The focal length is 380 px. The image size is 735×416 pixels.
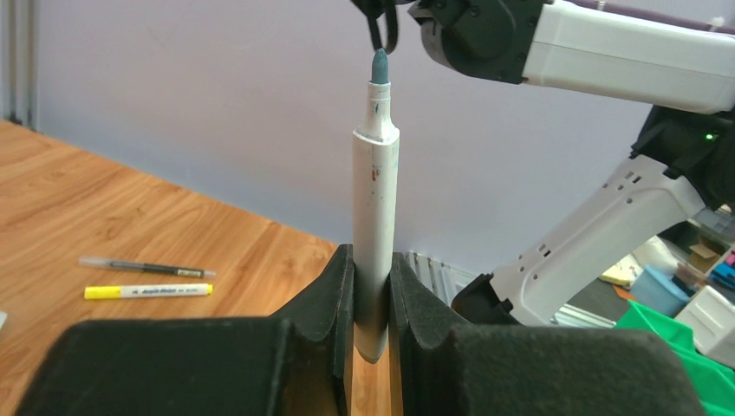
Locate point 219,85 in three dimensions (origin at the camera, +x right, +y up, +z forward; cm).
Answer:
(-25.6, 20.9, 61.6)

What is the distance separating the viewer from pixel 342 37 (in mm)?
581

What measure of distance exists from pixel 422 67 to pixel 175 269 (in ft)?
1.509

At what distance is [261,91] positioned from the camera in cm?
61.8

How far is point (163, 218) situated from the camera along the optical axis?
52.9cm

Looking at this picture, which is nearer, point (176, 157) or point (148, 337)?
point (148, 337)

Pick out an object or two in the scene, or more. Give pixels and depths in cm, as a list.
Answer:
- white pen (374, 199): 10.1 cm

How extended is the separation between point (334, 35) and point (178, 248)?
0.387 m

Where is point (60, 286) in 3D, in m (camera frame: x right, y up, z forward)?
(-0.318, -0.076, 0.375)

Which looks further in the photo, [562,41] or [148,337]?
[562,41]

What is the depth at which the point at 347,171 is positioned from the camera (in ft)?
2.210

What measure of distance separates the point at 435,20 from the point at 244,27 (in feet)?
1.424

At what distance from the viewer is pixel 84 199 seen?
49.8 centimetres

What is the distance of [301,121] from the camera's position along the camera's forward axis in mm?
638

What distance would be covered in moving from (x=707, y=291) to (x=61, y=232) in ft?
12.017

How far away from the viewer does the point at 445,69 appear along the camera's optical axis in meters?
0.595

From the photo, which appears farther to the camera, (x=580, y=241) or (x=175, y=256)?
(x=175, y=256)

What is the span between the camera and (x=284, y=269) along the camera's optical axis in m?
0.537
